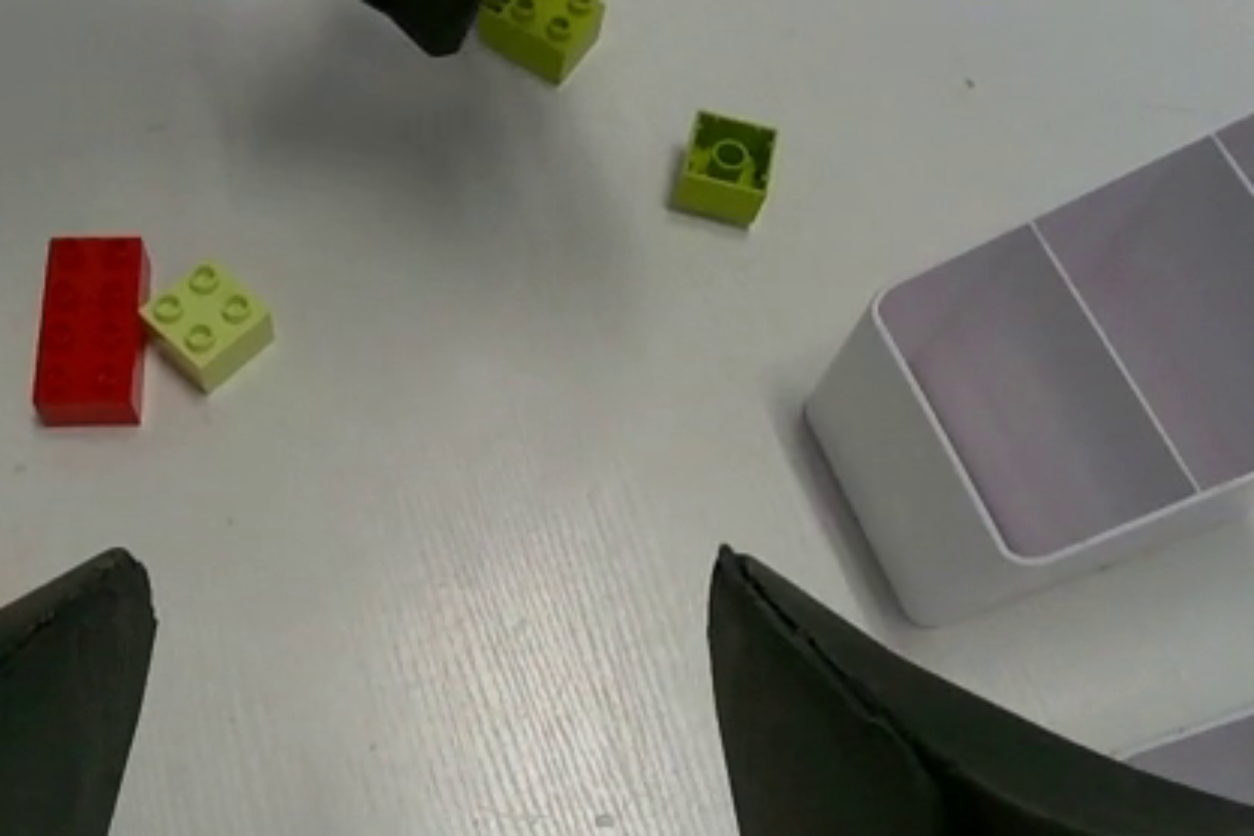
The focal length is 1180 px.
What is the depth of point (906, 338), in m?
0.393
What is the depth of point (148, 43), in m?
0.465
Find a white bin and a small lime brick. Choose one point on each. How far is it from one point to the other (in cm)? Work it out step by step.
White bin: pixel (1029, 431), depth ≈ 37.4 cm
Small lime brick: pixel (209, 320), depth ≈ 39.5 cm
Offset in the image plane ≈ 26.9 cm
Depth offset = 39.5 - 37.4 = 2.1 cm
Distance = √(offset in the image plane² + depth offset²) = √(26.9² + 2.1²) = 27.0 cm
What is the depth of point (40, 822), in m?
0.113
